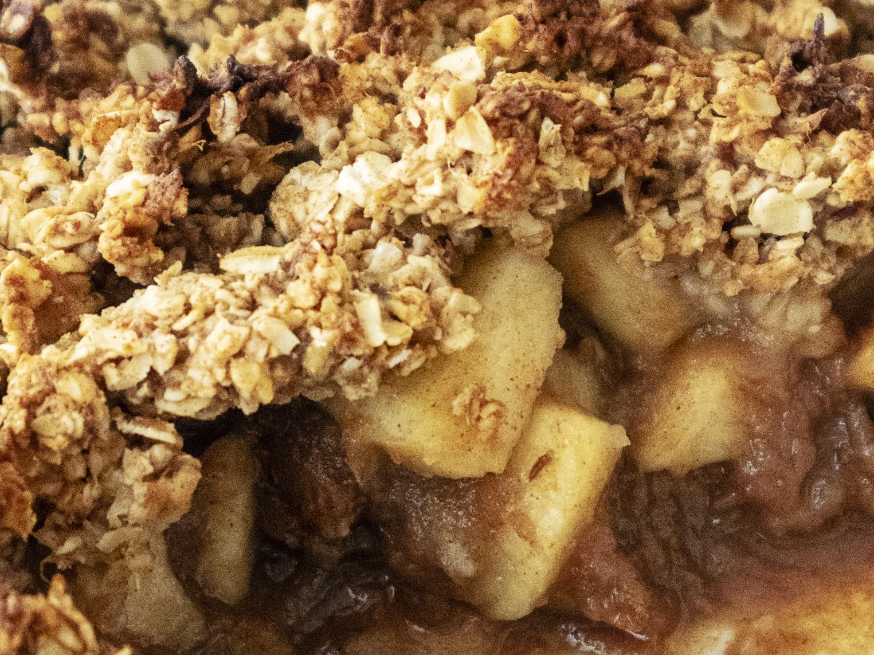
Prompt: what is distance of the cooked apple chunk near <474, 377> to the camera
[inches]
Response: 8.0 inches or so.

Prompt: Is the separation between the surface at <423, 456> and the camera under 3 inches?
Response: No

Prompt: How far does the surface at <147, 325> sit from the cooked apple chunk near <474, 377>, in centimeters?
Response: Estimated: 3.5 centimeters.

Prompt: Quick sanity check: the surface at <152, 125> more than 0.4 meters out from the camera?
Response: No

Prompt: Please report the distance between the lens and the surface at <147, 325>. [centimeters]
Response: The depth is 19.3 centimeters.

